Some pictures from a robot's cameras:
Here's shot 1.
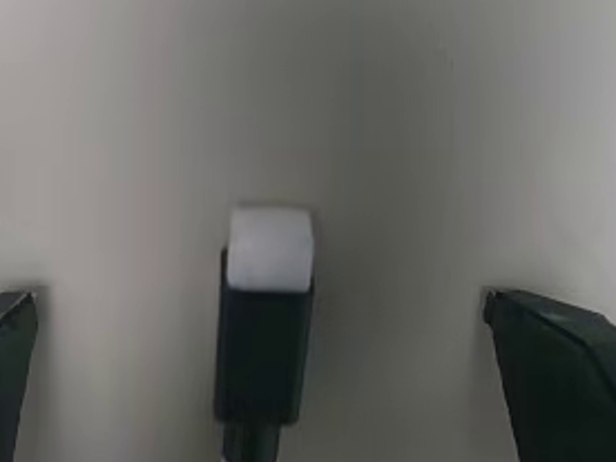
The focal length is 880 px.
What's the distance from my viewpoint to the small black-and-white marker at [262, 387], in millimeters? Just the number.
130

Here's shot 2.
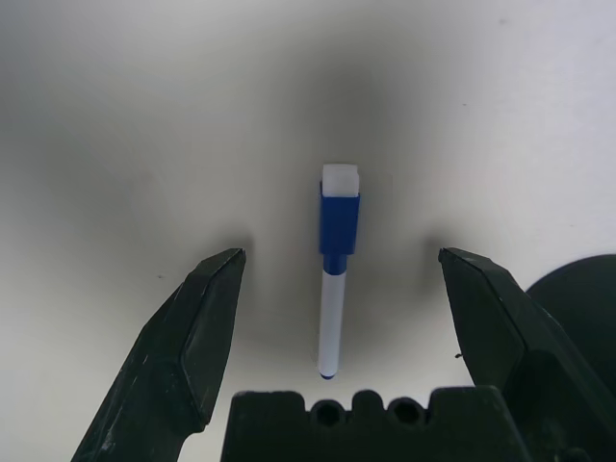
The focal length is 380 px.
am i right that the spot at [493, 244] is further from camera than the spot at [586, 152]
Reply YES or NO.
YES.

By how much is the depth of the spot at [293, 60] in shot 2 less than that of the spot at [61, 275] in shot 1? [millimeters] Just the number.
28

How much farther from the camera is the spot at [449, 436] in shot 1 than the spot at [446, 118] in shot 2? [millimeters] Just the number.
40

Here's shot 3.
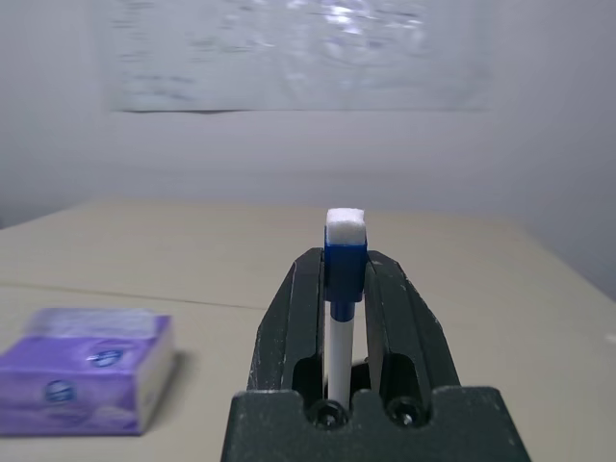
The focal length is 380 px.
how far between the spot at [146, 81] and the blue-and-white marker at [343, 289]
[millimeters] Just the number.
1347

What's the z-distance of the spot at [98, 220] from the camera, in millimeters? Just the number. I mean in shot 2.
131

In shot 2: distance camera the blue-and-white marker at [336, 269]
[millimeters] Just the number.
135

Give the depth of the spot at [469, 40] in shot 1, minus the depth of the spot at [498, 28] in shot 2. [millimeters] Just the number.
21

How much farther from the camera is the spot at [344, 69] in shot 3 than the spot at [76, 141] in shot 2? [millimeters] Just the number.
1043

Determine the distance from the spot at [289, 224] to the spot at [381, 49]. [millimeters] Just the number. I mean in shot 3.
631

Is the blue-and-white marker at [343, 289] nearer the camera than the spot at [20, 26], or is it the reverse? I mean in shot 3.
blue-and-white marker at [343, 289]

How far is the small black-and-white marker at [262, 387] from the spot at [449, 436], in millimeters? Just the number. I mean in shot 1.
37

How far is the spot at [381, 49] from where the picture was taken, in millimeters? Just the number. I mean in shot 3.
1126

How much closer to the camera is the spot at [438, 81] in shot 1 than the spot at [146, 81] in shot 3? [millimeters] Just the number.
1126

